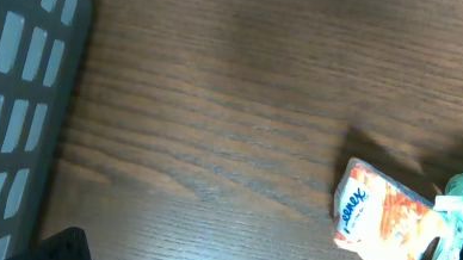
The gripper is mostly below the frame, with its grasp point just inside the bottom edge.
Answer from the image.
<question>How far are the tips of the gripper jaws from the snack at (388, 222)?
1. 9.8 cm
2. 13.9 cm</question>
<answer>2. 13.9 cm</answer>
